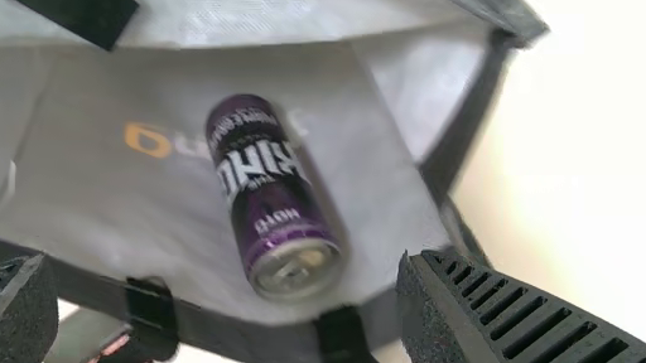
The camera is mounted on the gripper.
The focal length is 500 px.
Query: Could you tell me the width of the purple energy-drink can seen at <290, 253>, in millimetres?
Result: 53 millimetres
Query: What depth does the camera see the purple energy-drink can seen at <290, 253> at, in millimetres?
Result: 272 millimetres
